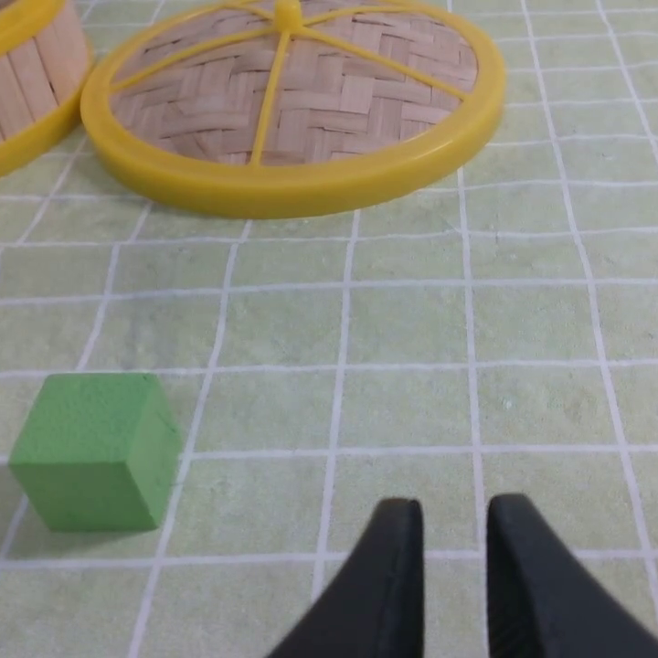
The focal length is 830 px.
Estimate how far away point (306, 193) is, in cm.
37.9
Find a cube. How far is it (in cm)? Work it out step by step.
Position in the image: (91, 447)
Edge pixels: (11, 452), (180, 452)
Apparent span = 180 - 11 = 169 px
Actual span ≈ 5.2 cm
Distance = focal length * actual span / apparent span = 830 * 5.2 / 169 = 25.5 cm
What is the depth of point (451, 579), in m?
0.24
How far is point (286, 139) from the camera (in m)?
0.39
